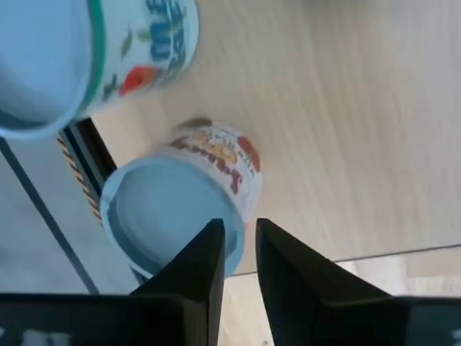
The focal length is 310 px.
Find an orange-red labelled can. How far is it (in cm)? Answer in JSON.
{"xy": [168, 207], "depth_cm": 13.6}
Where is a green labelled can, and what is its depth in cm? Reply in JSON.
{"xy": [24, 58], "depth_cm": 9.1}
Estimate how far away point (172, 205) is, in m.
0.136
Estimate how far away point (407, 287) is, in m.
0.197
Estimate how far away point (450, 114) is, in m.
0.133
